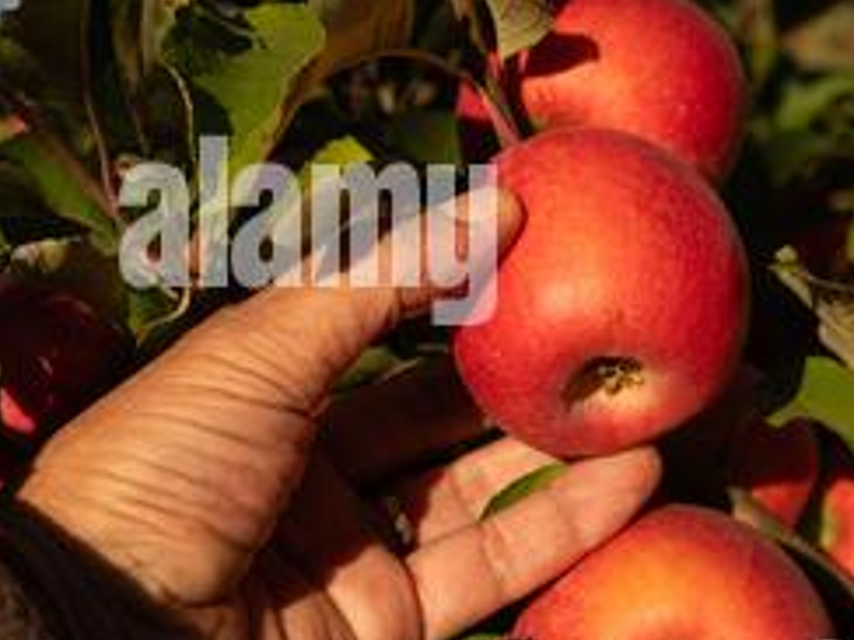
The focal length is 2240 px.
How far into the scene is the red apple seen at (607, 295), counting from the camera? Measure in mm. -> 524 mm.
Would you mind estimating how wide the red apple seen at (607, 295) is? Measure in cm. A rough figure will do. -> 8 cm.
